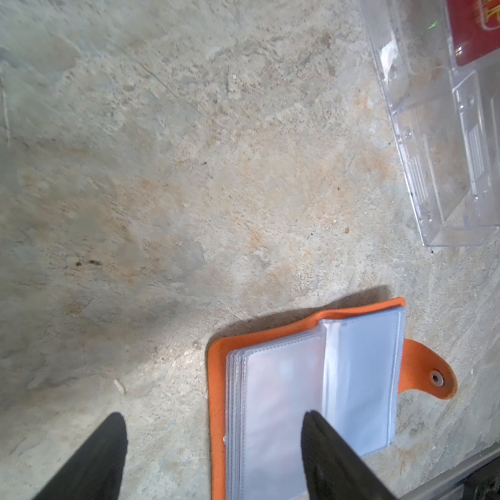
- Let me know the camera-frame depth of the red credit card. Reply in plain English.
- The picture puts the red credit card at a depth of 14.4 centimetres.
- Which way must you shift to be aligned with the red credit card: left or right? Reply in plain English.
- To line up with the red credit card, the gripper must shift right.
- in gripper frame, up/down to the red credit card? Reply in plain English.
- In tool coordinates, the vertical delta from the gripper's pointing axis to the red credit card is 12.8 centimetres up.
